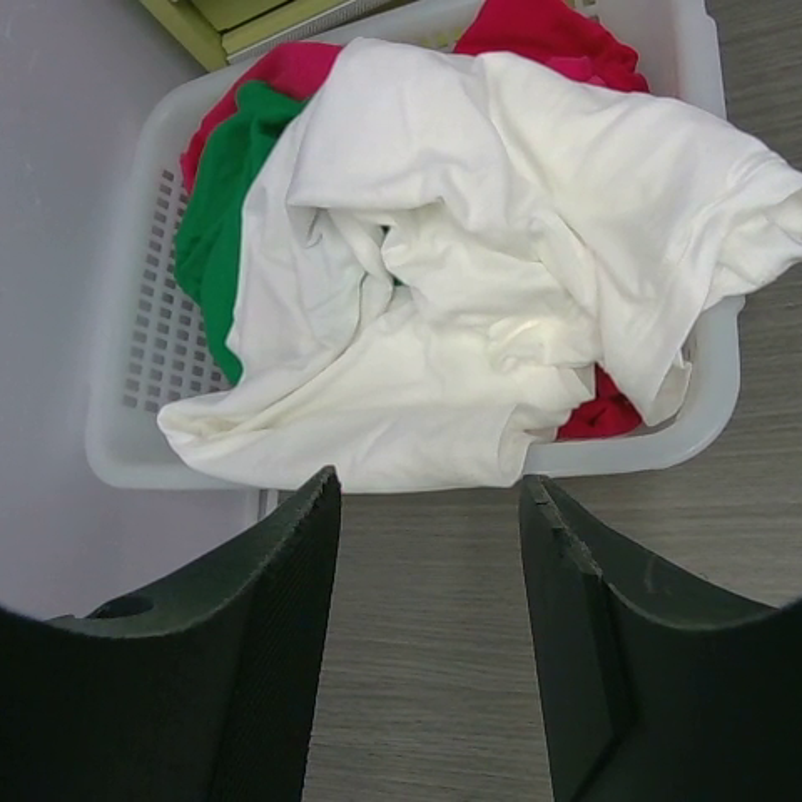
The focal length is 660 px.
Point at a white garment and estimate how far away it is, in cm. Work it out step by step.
Pixel: (568, 221)
Endpoints: (443, 487), (557, 76)
Size in pixels = √((557 - 443)² + (487 - 76)²) = 427 px
True size ≈ 18.5 cm
Depth = focal length × true size / size in pixels = 660 × 18.5 / 427 = 28.6 cm
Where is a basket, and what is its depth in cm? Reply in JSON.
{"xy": [152, 363], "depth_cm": 40.6}
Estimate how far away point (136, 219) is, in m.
0.41
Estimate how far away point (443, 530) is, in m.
0.39
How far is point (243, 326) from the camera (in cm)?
34.8
